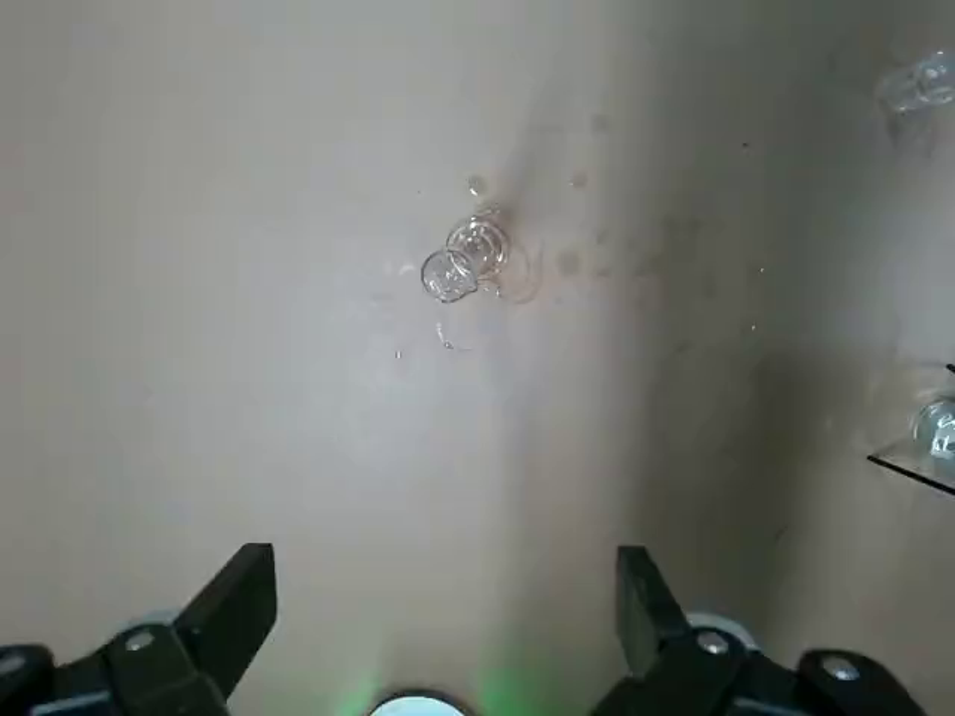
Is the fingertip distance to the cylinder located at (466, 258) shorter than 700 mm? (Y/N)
Y.
